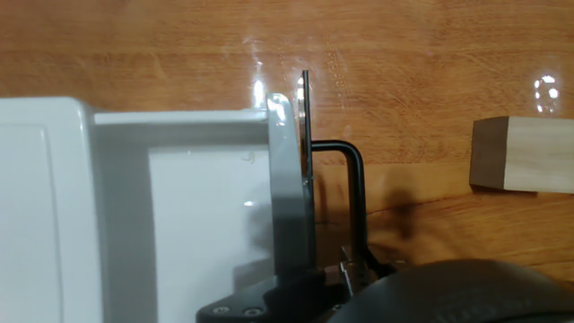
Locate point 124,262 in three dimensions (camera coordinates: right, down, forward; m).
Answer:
(-0.101, 0.060, 0.245)

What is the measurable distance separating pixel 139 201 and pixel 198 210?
3.6cm

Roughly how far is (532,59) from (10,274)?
420mm

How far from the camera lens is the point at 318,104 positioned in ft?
1.20

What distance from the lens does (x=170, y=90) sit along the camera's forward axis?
0.36 m

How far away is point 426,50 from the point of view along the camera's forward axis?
369 mm

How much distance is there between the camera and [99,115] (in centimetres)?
17.8

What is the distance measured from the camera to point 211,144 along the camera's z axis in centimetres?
25.7

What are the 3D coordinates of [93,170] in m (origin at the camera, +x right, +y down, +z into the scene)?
(-0.081, 0.003, 0.166)

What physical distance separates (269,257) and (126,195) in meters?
0.10

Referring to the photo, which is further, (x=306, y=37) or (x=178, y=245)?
(x=306, y=37)

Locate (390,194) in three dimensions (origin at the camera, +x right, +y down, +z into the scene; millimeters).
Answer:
(90, 28, 371)

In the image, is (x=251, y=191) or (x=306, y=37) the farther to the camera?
(x=306, y=37)

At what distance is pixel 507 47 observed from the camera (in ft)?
1.23

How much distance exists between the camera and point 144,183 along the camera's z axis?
25.2 centimetres

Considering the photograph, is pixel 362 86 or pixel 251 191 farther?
pixel 362 86

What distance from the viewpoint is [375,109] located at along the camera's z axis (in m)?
0.37

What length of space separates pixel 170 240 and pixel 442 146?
0.25 m

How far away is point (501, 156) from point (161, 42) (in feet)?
0.98

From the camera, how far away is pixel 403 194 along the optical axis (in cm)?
37.1

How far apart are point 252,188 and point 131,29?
0.20 meters
